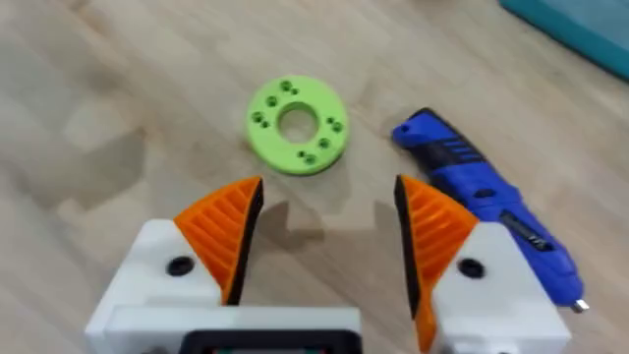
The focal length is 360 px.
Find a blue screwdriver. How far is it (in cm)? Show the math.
Location: (486, 207)
Edges: (406, 121), (583, 290)
Size in the image = sqrt((583 - 406)^2 + (290 - 121)^2) = 245 px
Actual size: about 18.7 cm
Depth = focal length * actual size / size in the image = 360 * 18.7 / 245 = 27.5 cm
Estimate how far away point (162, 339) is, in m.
0.108
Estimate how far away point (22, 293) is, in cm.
28.9
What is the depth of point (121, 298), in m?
0.120
